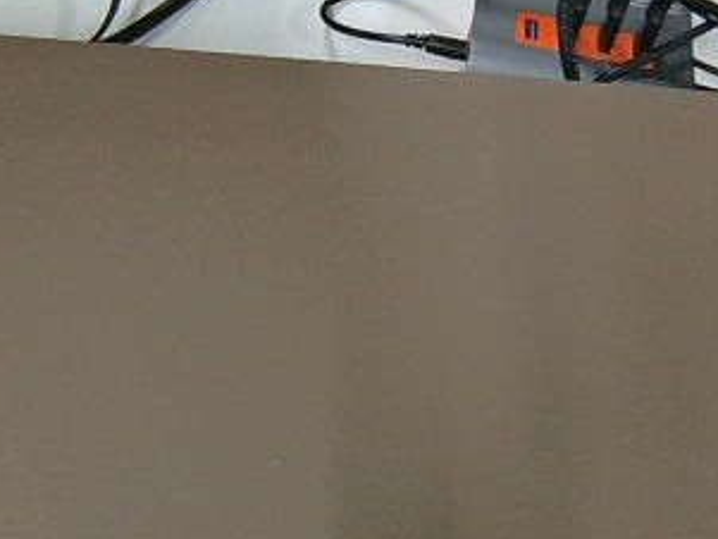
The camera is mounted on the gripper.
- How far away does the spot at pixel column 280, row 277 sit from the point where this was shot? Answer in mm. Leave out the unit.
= 337
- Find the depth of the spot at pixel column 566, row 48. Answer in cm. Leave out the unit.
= 37.6
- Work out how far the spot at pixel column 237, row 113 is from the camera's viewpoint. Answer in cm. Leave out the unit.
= 35.7
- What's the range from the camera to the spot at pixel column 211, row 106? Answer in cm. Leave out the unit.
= 35.8
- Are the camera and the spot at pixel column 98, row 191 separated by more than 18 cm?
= Yes.
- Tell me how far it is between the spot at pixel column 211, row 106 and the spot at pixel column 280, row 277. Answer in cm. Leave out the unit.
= 6.2
